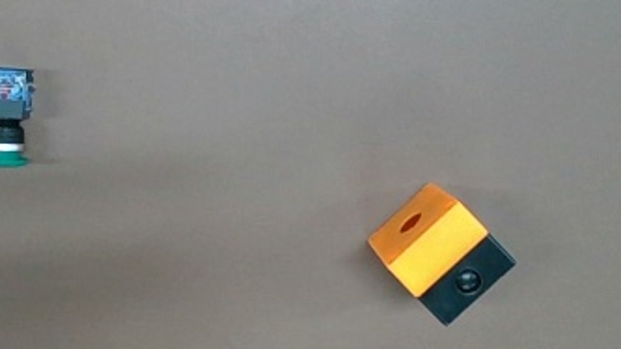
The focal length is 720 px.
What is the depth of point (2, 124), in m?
0.571
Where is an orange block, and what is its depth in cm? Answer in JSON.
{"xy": [427, 237], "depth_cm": 52.4}
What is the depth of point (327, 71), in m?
0.586
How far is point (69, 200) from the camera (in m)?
0.602
